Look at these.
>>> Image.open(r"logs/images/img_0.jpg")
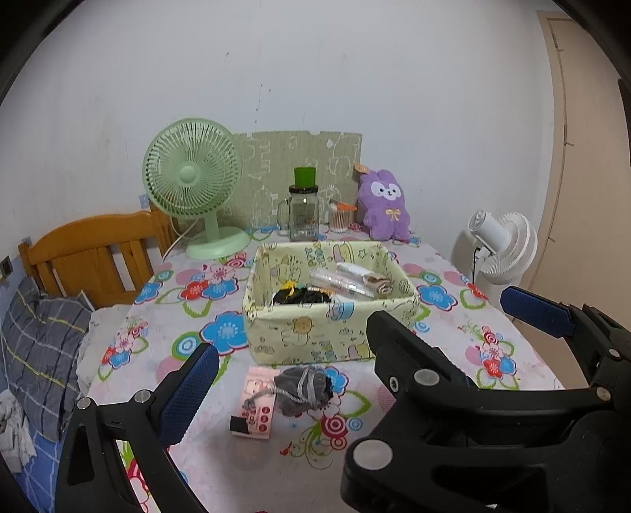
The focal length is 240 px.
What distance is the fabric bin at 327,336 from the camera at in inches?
10.3 inches
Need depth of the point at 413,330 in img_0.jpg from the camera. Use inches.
13.6 inches
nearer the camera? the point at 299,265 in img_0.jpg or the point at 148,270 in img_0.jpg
the point at 299,265 in img_0.jpg
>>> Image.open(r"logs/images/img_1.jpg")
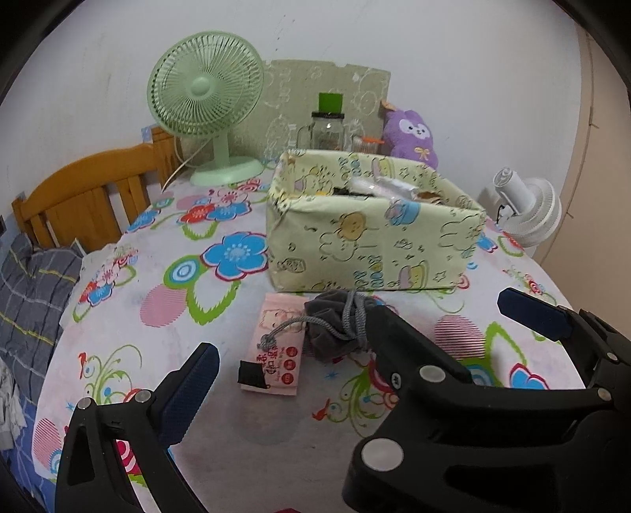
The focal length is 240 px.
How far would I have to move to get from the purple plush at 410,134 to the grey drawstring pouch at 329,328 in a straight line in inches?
21.7 inches
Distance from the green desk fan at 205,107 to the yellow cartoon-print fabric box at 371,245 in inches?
14.5 inches
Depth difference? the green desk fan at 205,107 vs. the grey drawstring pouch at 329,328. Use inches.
5.5 inches
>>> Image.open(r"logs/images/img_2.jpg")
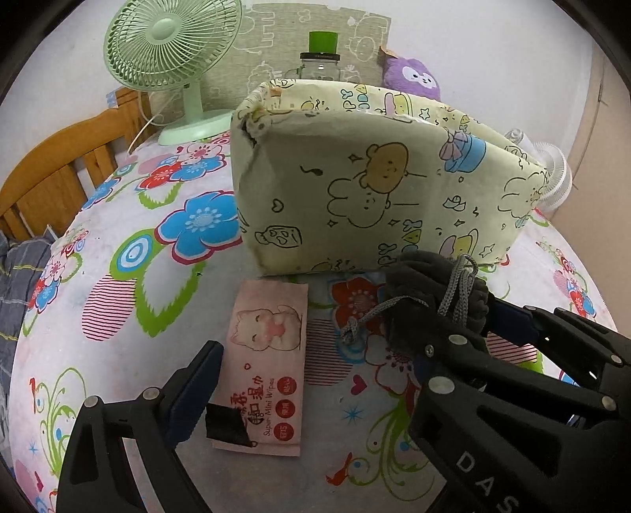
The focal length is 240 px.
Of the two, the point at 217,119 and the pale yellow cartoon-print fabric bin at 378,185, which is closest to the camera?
the pale yellow cartoon-print fabric bin at 378,185
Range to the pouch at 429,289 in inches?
4.2 inches
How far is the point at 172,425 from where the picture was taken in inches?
2.3 inches
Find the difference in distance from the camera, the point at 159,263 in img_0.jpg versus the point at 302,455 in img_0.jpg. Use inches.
19.4 inches
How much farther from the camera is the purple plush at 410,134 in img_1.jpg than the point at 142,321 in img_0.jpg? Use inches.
6.1 inches
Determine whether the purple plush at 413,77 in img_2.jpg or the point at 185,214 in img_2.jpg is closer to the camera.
the point at 185,214 in img_2.jpg
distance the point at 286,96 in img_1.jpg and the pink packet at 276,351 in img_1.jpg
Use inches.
23.8 inches
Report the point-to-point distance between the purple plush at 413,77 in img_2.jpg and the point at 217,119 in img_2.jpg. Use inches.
16.1 inches
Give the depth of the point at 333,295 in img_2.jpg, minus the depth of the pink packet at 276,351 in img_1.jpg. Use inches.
-1.1 inches
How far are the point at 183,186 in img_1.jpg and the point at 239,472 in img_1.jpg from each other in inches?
20.7 inches
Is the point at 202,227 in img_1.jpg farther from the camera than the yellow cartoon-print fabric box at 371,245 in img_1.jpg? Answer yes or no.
yes
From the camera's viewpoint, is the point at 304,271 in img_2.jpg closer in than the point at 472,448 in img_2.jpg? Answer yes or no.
no
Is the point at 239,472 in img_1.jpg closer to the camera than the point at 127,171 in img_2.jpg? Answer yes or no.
yes
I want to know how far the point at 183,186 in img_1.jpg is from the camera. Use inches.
17.6 inches
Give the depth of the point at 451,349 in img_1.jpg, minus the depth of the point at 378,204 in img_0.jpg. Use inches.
-16.9 inches
